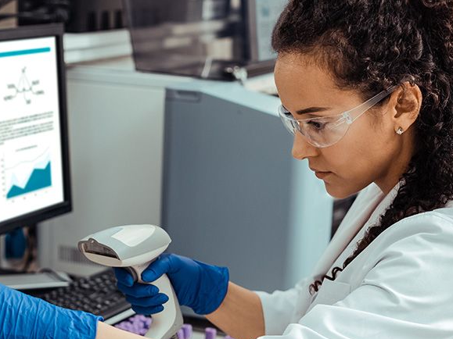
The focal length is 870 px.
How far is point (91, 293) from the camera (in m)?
1.601
